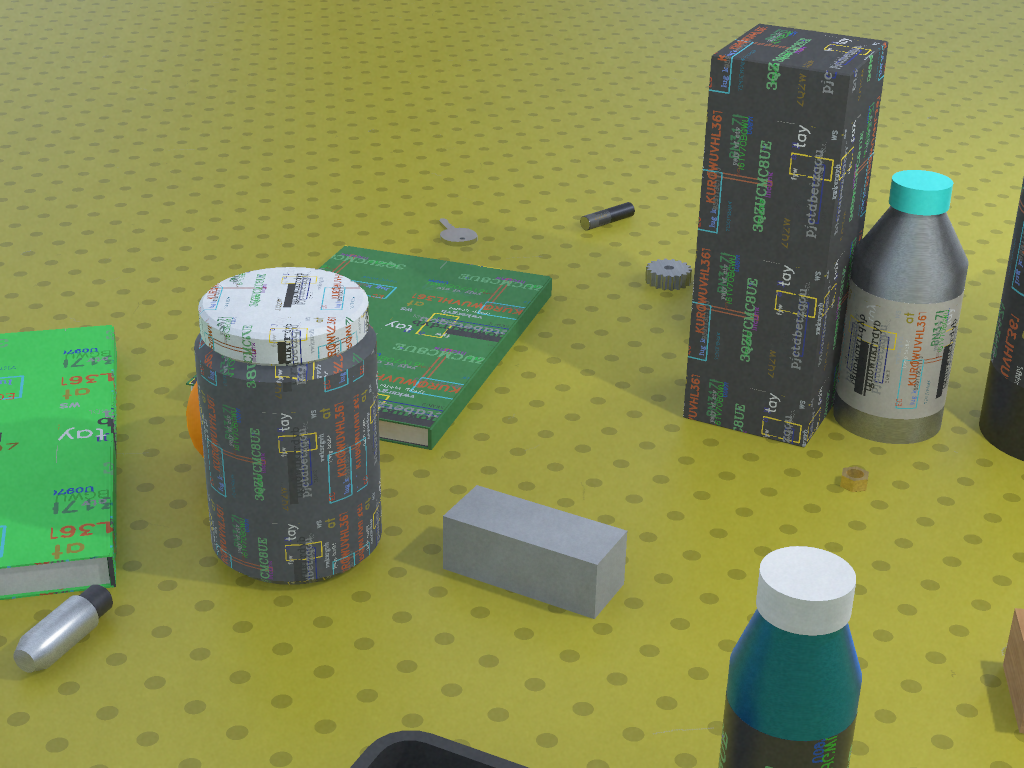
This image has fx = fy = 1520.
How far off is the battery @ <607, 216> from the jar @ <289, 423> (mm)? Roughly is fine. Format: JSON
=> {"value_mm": 476}
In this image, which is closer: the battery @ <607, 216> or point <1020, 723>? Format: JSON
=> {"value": "point <1020, 723>"}
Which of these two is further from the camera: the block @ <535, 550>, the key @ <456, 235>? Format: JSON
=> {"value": "key"}
